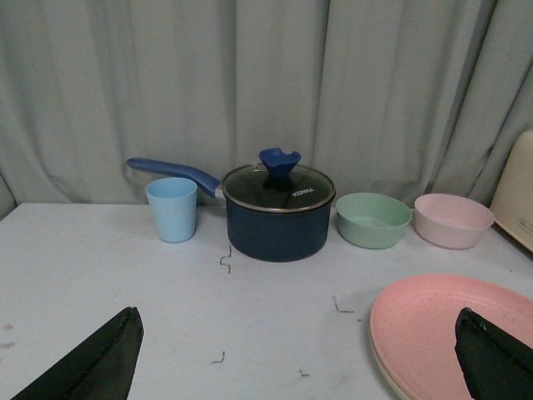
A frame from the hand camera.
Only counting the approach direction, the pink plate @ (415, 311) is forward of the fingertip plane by 27.1cm.
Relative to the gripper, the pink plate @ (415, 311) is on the right.
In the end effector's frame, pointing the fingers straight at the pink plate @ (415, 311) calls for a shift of 18.3cm right and 24.5cm down.
